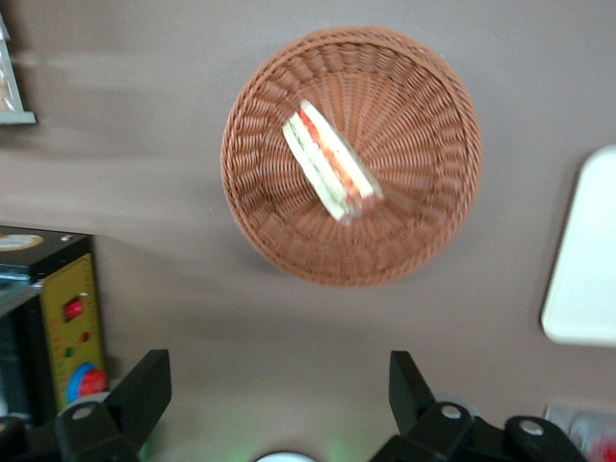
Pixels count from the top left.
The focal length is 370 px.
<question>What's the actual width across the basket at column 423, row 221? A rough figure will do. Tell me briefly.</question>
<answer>My estimate is 290 mm.</answer>
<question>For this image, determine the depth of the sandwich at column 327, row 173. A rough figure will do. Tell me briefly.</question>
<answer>Roughly 380 mm.</answer>
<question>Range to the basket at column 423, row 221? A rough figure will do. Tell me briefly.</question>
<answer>Roughly 464 mm from the viewpoint.</answer>
